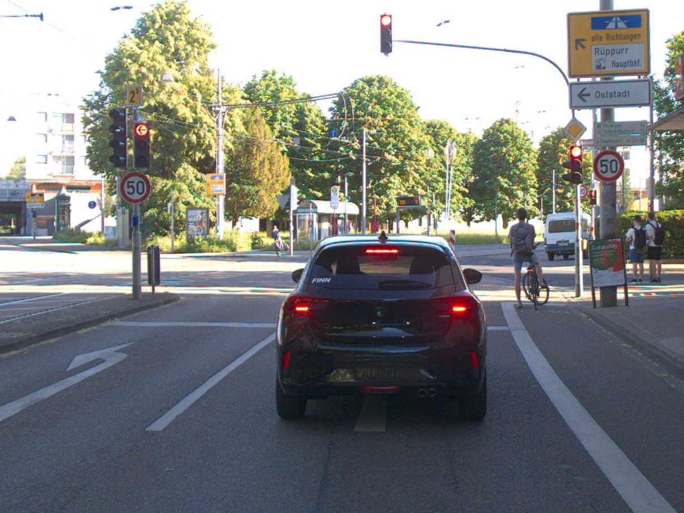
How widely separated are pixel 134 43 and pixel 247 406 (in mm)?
54175

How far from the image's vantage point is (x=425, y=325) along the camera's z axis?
699 centimetres

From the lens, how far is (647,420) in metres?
7.33

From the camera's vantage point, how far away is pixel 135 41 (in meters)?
59.0

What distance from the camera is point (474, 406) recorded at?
721 cm

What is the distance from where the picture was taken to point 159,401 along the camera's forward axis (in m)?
8.18

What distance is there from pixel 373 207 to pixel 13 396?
6731cm

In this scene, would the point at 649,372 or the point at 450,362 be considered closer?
the point at 450,362

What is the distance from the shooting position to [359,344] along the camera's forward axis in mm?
6941

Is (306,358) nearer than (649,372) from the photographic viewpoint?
Yes

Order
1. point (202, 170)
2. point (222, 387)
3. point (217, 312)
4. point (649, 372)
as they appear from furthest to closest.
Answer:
point (202, 170) > point (217, 312) > point (649, 372) > point (222, 387)

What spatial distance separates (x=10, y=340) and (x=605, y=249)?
3018 cm

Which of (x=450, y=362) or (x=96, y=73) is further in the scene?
(x=96, y=73)

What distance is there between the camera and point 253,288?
22.6 m

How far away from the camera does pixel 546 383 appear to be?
8.99 m

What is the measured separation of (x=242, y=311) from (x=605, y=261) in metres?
24.0

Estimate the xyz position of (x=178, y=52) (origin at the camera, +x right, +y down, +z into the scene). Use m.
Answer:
(-10.60, -12.65, 60.50)

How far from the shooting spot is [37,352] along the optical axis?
11.3m

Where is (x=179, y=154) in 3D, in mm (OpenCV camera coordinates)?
(-10427, -6309, 60217)

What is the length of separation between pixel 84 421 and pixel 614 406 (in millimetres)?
4417

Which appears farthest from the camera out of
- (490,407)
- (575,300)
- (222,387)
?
(575,300)

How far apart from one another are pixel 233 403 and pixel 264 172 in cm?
5551

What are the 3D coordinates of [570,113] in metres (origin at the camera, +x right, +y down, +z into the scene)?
(5.12, -3.06, 20.25)
